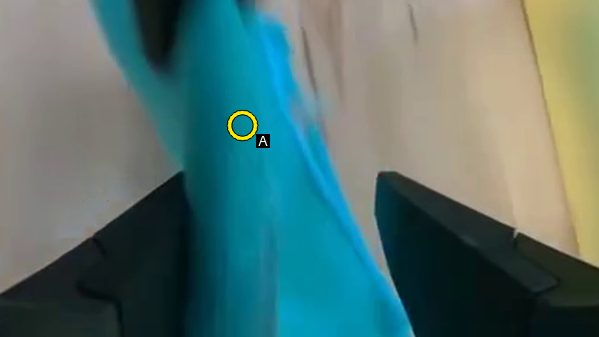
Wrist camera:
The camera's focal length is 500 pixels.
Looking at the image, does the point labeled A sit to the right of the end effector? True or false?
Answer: false
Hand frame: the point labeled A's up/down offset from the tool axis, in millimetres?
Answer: up: 22 mm
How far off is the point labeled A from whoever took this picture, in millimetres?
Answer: 87 mm
